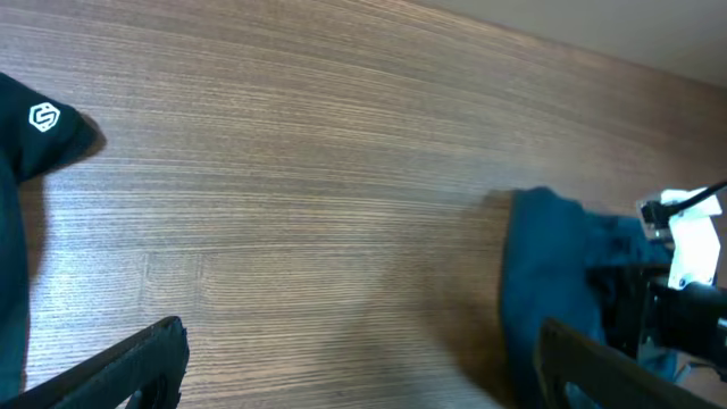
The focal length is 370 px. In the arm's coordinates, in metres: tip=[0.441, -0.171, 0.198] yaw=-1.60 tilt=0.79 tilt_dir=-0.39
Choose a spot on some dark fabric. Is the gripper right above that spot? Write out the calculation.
Dark fabric: at (41, 145)
Spot straight below the gripper: (270, 315)
Offset right in the picture ≈ -0.162 m
Offset up in the picture ≈ 0.109 m
Picture right, in the arm's axes = (cos(yaw), sin(yaw)) = (cos(-1.60), sin(-1.60)) = (-0.029, -1.000)
Picture up, in the arm's axes = (-sin(yaw), cos(yaw)) = (1.000, -0.029)
Move = offset right * picture right + offset up * picture up = -0.162 * (-0.029, -1.000) + 0.109 * (1.000, -0.029) = (0.114, 0.159) m
Target = tip + move = (0.441, -0.171) + (0.114, 0.159) = (0.555, -0.012) m
Length of the move = sqrt(0.114^2 + 0.159^2) = 0.196 m
Lined up (within 0.02 m)? 0.196 >= 0.02, so no
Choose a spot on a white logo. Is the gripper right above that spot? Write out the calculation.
White logo: at (43, 115)
Spot straight below the gripper: (270, 315)
Offset right in the picture ≈ -0.163 m
Offset up in the picture ≈ 0.129 m
Picture right, in the arm's axes = (cos(yaw), sin(yaw)) = (cos(-1.60), sin(-1.60)) = (-0.029, -1.000)
Picture up, in the arm's axes = (-sin(yaw), cos(yaw)) = (1.000, -0.029)
Move = offset right * picture right + offset up * picture up = -0.163 * (-0.029, -1.000) + 0.129 * (1.000, -0.029) = (0.134, 0.159) m
Target = tip + move = (0.441, -0.171) + (0.134, 0.159) = (0.575, -0.012) m
Length of the move = sqrt(0.134^2 + 0.159^2) = 0.208 m
Lined up (within 0.02 m)? 0.208 >= 0.02, so no
